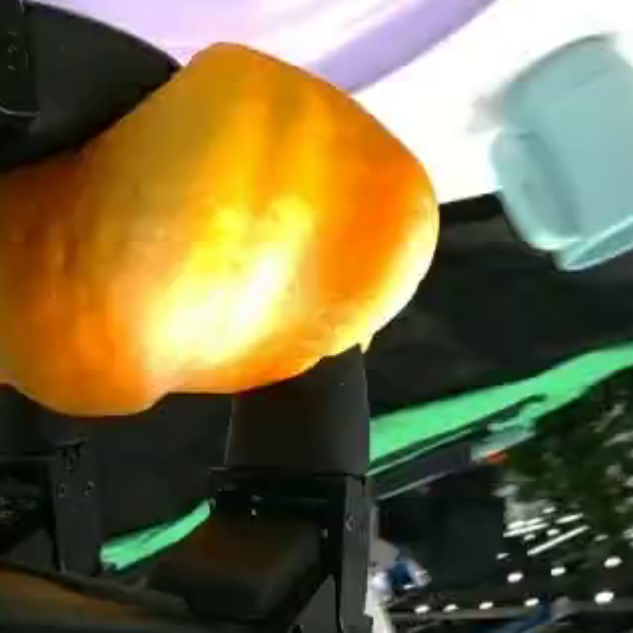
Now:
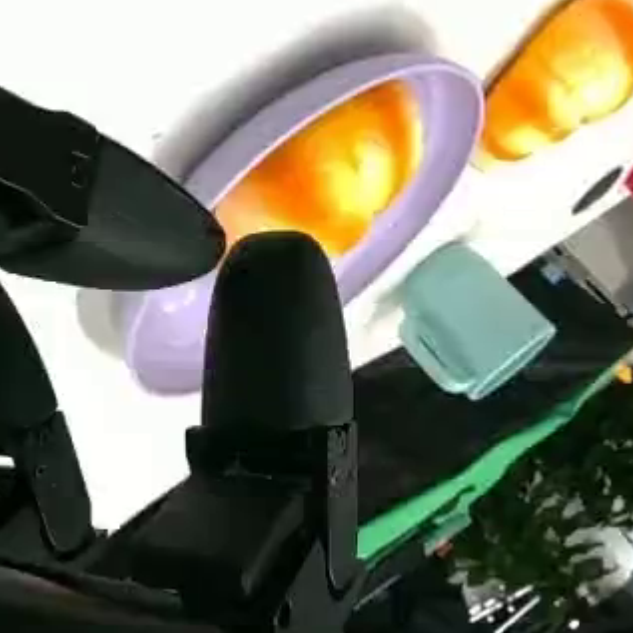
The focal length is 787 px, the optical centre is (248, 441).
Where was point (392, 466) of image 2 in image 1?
[453, 350]
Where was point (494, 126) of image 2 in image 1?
out of view
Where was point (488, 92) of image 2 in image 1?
out of view
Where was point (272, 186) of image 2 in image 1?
out of view
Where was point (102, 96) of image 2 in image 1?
out of view
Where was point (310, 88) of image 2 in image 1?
out of view
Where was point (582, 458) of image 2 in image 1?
out of view
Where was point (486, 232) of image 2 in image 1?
out of view
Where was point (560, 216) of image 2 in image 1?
out of view
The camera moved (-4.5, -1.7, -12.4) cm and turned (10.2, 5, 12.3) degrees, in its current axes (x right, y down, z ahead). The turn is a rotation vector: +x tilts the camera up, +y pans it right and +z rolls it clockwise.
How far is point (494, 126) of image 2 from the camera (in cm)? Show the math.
Match in image 1: out of view, so can't triangulate
Depth by eye ~ 39.2 cm
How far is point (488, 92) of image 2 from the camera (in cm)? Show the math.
Match in image 1: out of view, so can't triangulate
Depth by eye ~ 39.0 cm
